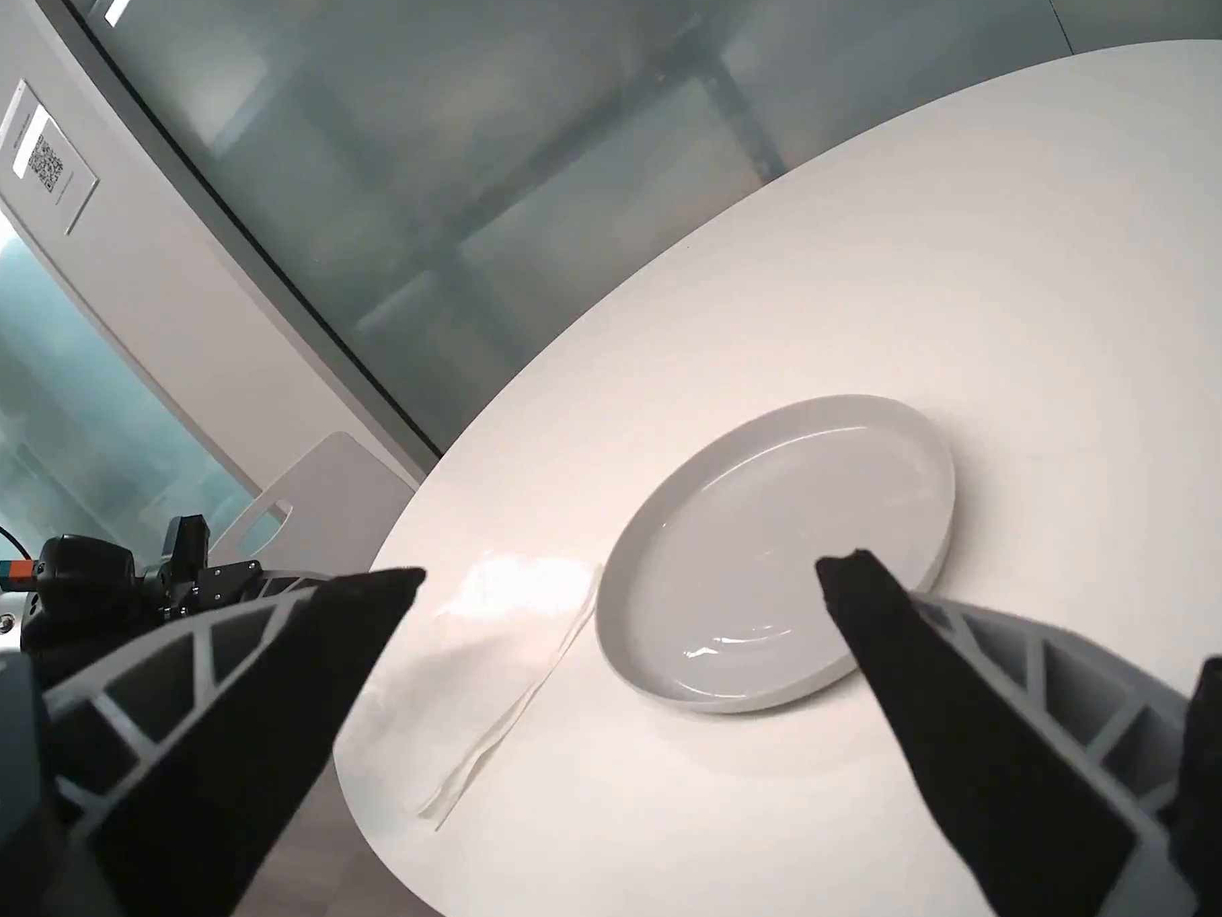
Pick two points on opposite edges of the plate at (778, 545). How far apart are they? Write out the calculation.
Actual size ~ 18.1 cm
Edge pixels: (648, 695), (913, 409)
Size in the image = sqrt((913 - 648)**2 + (695 - 409)**2) = 390 px
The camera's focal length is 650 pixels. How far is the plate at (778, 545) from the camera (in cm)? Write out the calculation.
Distance = focal length * actual size / size in the image = 650 * 18.1 / 390 = 30.2 cm
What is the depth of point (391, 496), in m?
1.246
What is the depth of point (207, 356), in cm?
137.0
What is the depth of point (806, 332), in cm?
47.8
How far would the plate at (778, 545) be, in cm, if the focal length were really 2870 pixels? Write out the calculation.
Distance = focal length * actual size / size in the image = 2870 * 18.1 / 390 = 133.2 cm
